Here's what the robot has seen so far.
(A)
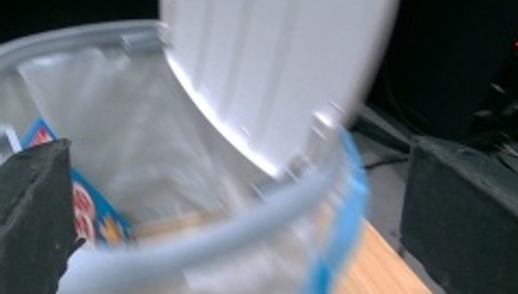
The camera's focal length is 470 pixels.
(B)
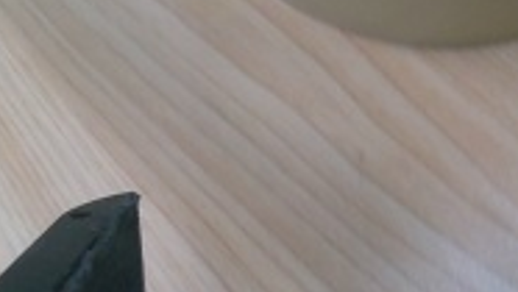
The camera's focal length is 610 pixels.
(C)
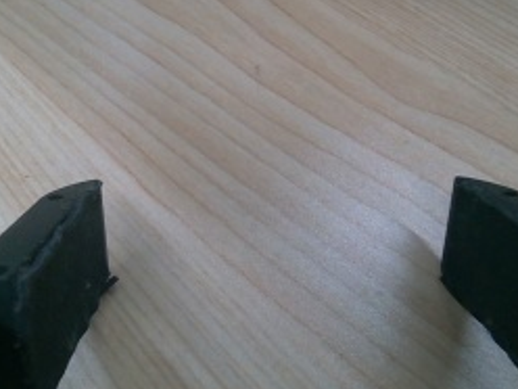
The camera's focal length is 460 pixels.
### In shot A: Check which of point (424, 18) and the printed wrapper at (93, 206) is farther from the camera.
Point (424, 18) is the more distant one.

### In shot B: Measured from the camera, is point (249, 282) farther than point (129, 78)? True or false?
false

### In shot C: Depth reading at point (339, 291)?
Somewhere near 0.103m.

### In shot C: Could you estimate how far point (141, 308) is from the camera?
Maybe 0.099m.

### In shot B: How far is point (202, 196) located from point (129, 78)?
I get 0.044m.

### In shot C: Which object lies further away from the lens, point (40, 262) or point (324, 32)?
The farther one is point (324, 32).

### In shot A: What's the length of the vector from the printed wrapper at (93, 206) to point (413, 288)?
Looks like 0.338m.

